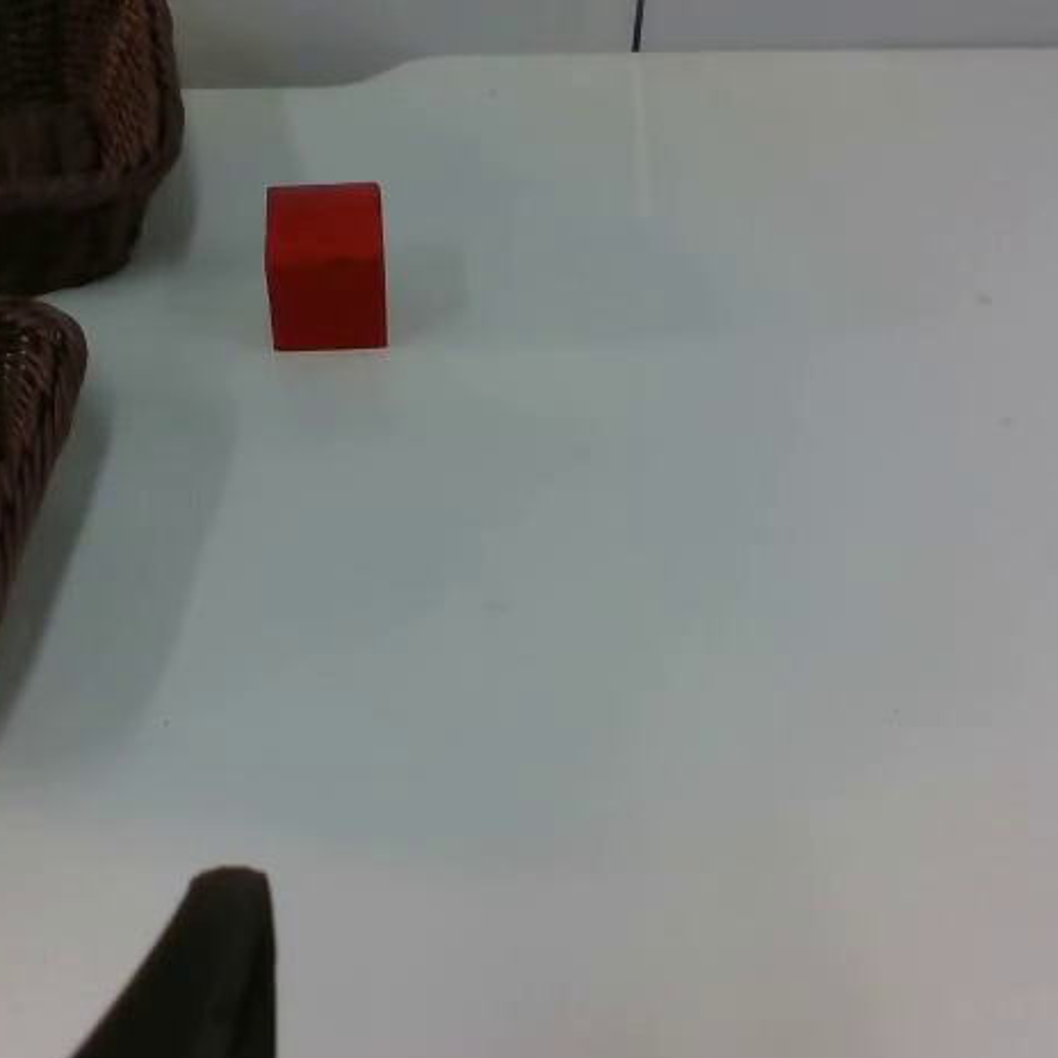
1. What's the red cube's width (centimeters)? Digits only.
4.8
2. What depth would a depth sensor at the camera report for the red cube (centimeters)? Digits only.
55.6
